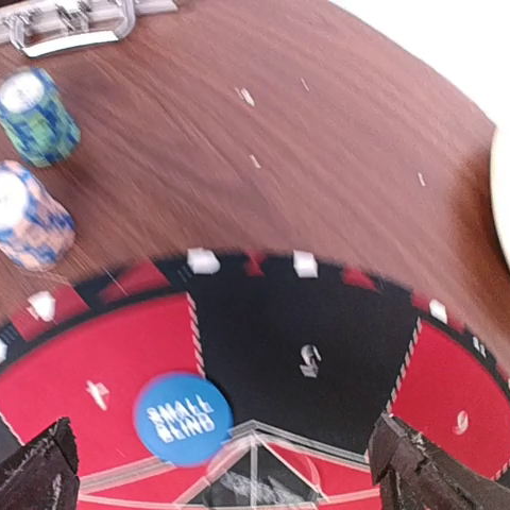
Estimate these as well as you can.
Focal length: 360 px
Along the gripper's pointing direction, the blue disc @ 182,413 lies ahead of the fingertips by 62 mm.
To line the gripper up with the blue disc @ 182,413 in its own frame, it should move 22 mm to the left and 58 mm down.
